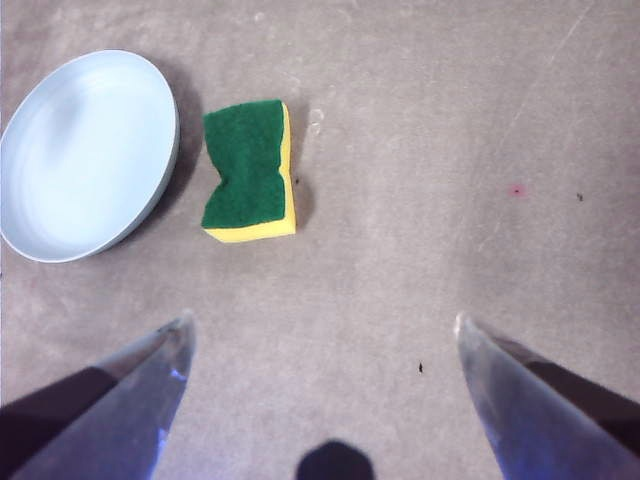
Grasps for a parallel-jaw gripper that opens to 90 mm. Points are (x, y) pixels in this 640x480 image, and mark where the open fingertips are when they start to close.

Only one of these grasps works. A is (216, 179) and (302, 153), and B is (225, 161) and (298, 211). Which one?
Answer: A

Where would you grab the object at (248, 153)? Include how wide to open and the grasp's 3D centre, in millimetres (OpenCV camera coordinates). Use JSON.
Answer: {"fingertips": [[212, 187], [307, 169]], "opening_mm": 81, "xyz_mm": [-54, -47, 353]}

